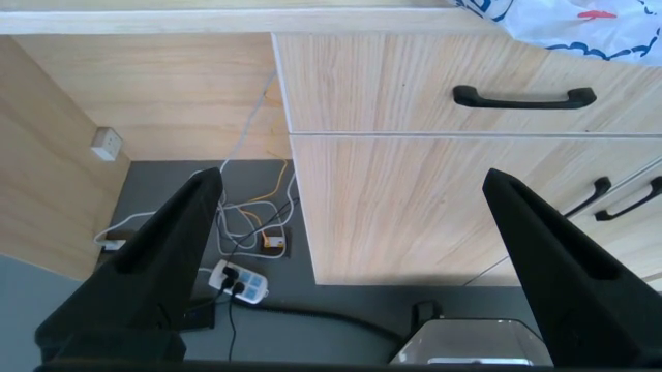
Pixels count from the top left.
How far is it from point (525, 169) over to point (434, 185) (centimetres)? -> 11.5 cm
So is point (434, 185) further from the camera than 30 cm, would you say? -> yes
What's the z-distance of point (90, 26) from the camera (centimetres)? -> 26.6 cm
Am I right that point (299, 307) is closer to the camera than point (608, 143), or not? -> no
Is point (331, 116) nearer than 23 cm to the camera or not? -> no
